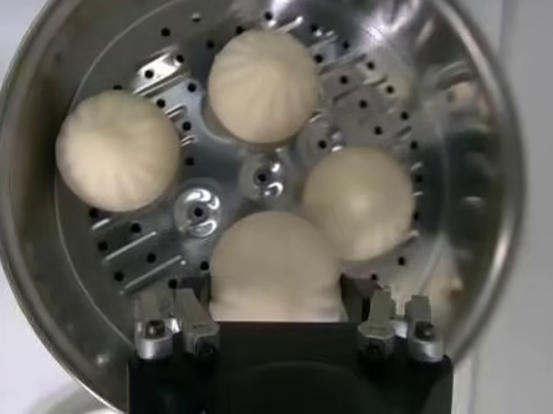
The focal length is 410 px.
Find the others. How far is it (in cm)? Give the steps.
Position in the image: (117, 149)
Edge pixels: (75, 109), (160, 194)
Size in the image = √((160 - 75)² + (194 - 109)²) = 120 px
Real size ≈ 7.1 cm
Depth = focal length · real size / size in the image = 410 · 7.1 / 120 = 24.3 cm
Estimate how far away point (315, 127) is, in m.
0.296
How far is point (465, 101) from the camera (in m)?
0.253
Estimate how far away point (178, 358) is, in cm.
14.5
